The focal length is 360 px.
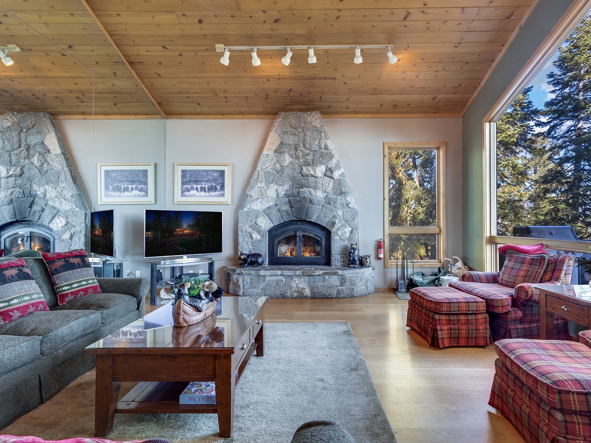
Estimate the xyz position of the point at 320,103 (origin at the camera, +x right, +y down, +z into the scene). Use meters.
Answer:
(0.38, -1.79, 5.38)

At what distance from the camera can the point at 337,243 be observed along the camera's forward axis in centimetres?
551

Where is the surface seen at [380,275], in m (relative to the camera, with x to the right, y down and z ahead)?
(1.35, 0.85, 5.65)

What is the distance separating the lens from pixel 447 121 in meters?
5.61

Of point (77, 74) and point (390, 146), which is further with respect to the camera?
point (390, 146)

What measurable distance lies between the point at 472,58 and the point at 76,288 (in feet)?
16.7

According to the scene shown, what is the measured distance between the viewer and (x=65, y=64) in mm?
3789

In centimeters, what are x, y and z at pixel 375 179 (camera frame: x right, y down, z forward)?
(127, -66, 563)

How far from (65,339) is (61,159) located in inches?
83.1

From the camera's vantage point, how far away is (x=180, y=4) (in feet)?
12.4

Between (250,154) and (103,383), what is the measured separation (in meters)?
4.33

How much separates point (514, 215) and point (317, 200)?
8.55 feet

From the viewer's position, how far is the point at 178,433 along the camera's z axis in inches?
71.0

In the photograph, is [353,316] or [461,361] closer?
[461,361]

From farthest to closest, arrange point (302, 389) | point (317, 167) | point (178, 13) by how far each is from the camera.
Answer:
1. point (317, 167)
2. point (178, 13)
3. point (302, 389)

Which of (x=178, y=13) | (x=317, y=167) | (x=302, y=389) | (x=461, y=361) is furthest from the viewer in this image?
(x=317, y=167)

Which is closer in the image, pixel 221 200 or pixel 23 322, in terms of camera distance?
pixel 23 322

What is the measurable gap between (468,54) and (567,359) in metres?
3.98

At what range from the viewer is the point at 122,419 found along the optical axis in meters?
1.92

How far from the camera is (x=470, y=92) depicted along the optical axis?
5139 mm

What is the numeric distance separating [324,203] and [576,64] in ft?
10.9

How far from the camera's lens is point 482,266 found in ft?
16.0

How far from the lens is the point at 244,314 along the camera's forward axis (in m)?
2.51
